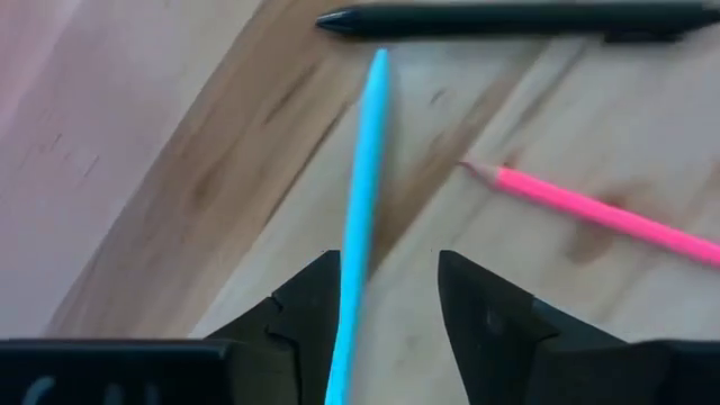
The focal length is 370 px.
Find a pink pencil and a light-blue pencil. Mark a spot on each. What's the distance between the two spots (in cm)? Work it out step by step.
Pink pencil: at (595, 212), depth ≈ 14.1 cm
Light-blue pencil: at (362, 203), depth ≈ 13.3 cm
Difference across the image ≈ 9.1 cm
Depth difference = 14.1 − 13.3 = 0.8 cm
Straight-line distance = √(difference across the image² + depth difference²) = √(9.1² + 0.8²) = 9.1 cm
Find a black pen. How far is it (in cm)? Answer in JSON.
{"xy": [518, 20], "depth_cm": 12.5}
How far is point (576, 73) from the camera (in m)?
0.133
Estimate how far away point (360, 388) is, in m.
0.150
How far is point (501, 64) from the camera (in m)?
0.130
